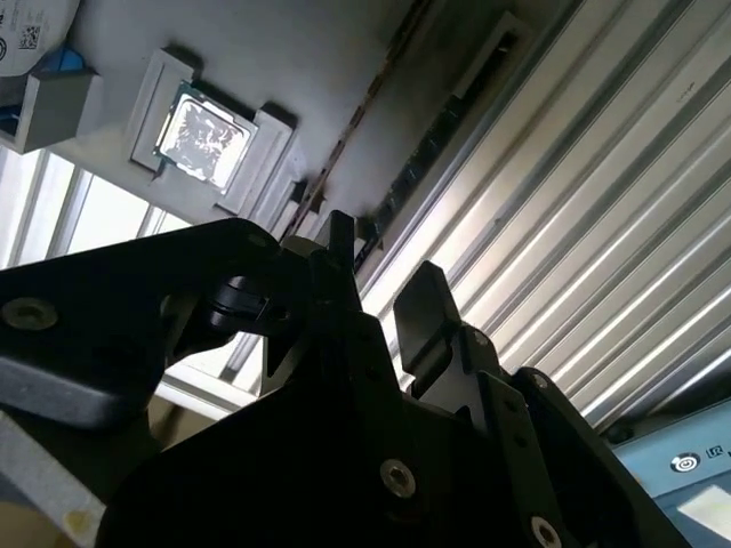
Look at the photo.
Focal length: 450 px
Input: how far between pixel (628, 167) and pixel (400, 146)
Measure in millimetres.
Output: 118
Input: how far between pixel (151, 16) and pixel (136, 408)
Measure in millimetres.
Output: 187
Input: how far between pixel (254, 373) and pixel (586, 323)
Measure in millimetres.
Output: 211
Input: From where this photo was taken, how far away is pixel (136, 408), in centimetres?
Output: 6.5
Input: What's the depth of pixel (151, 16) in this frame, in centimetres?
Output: 18.9
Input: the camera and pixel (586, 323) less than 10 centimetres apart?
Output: nope
